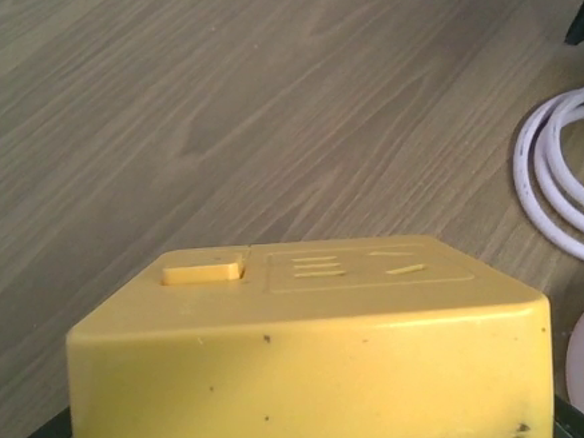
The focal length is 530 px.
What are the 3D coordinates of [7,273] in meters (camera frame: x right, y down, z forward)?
(-0.139, 0.027, 0.263)

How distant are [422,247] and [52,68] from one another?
29.0 cm

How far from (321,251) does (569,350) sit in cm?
18.0

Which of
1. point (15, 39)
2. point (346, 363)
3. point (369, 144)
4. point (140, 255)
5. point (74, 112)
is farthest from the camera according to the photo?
point (15, 39)

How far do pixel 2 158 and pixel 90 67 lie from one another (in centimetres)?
7.2

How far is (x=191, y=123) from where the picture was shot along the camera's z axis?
0.295 m

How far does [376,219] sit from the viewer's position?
264 mm

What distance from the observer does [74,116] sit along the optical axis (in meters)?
0.302

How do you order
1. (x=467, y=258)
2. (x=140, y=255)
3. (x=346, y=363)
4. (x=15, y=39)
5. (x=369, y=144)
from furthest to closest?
(x=15, y=39) → (x=369, y=144) → (x=140, y=255) → (x=467, y=258) → (x=346, y=363)

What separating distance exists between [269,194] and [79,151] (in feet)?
0.354

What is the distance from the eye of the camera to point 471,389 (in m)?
0.060

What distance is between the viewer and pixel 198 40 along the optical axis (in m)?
0.321

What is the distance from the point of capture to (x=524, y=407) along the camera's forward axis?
0.197 ft

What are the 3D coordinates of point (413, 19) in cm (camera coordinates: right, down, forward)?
(7.6, -12.4, 32.0)

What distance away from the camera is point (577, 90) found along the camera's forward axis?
28.4 cm

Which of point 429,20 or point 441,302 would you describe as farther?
point 429,20

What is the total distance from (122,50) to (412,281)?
0.968 ft

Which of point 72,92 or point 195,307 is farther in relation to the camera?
point 72,92

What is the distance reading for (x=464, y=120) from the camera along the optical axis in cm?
28.6

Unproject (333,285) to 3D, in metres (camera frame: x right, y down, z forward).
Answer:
(0.006, 0.010, 0.076)

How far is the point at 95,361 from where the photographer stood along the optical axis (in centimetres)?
6.1

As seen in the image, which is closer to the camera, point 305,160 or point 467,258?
point 467,258
